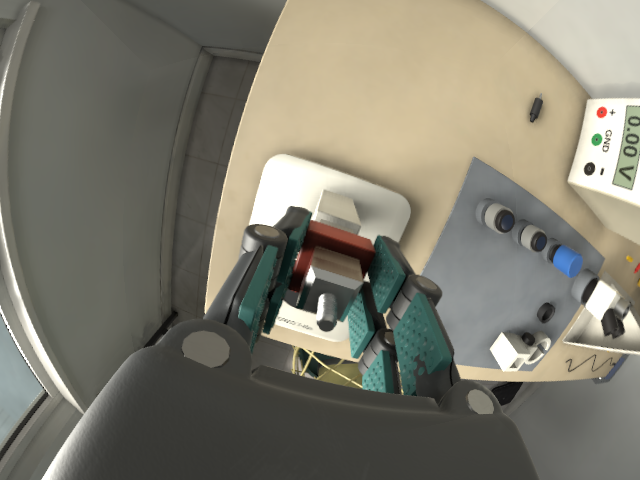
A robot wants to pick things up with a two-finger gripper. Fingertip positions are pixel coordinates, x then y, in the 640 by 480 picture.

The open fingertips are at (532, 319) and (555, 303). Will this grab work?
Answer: Yes

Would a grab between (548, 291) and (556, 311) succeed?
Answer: No

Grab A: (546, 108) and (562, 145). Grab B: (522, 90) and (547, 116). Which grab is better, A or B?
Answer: B

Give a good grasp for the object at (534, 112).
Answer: [[526, 99], [541, 113]]

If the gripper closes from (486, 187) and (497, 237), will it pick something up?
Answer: Yes

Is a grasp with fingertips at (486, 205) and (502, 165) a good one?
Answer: No

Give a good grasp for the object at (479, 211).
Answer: [[482, 233], [498, 194]]

